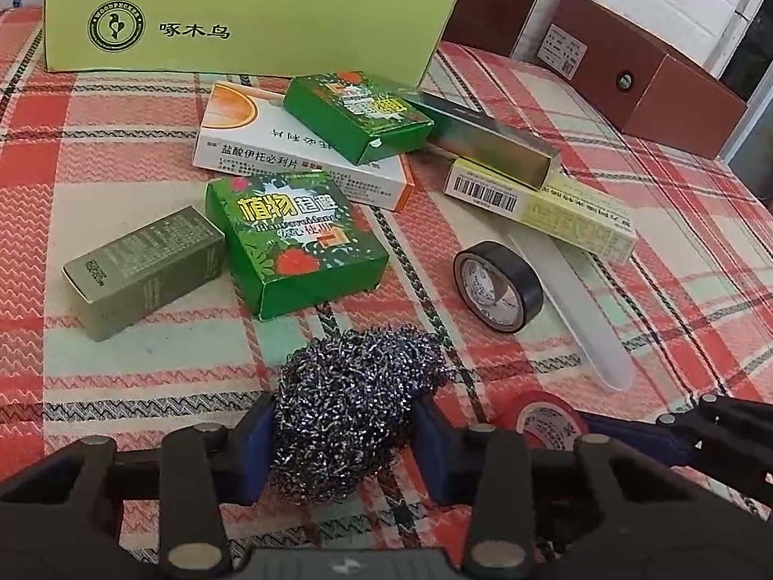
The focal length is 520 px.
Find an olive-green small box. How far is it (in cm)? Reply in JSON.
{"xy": [145, 270], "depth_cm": 17.4}
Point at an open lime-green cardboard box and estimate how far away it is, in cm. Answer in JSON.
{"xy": [228, 14], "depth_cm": 28.8}
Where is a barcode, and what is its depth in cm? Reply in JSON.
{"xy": [482, 189], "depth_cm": 28.9}
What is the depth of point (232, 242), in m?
0.204
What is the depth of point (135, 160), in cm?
24.2
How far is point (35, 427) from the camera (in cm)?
14.1
